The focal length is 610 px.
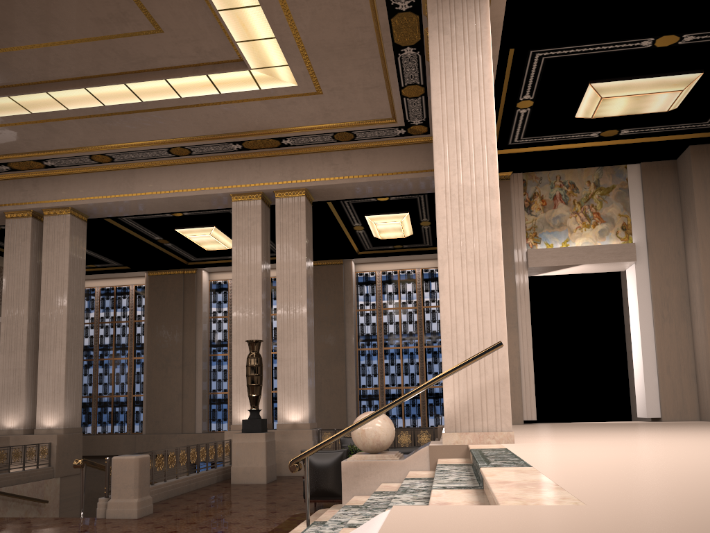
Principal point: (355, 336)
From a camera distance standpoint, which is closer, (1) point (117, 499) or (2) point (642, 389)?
(1) point (117, 499)

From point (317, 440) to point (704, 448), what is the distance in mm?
9181

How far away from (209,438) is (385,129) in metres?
11.9

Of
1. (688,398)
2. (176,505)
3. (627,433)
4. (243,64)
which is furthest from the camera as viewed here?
(688,398)

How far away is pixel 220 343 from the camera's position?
2149cm

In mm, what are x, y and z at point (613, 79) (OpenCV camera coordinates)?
(4137, -4105, 9759)

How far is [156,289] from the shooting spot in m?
21.4

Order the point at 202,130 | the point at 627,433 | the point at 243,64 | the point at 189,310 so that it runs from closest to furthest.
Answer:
the point at 627,433, the point at 243,64, the point at 202,130, the point at 189,310

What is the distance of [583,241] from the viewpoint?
12.9 m

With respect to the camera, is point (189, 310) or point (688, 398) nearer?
point (688, 398)

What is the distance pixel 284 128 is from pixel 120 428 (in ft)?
44.3

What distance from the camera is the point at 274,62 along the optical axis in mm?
10512

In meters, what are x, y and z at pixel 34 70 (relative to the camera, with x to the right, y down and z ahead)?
(-5.66, -4.70, 10.79)

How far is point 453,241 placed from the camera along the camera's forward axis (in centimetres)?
670

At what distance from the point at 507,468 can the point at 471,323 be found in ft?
9.48

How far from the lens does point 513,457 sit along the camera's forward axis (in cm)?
466

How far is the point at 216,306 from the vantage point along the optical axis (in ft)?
71.1

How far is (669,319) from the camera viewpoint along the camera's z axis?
12367mm

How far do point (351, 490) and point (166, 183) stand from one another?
10243 millimetres

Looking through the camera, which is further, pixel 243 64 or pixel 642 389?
pixel 642 389

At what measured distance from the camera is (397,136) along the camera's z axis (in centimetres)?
1328

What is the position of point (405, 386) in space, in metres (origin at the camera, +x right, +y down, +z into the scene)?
(1.67, 1.65, 20.35)

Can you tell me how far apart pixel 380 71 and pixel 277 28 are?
210 centimetres
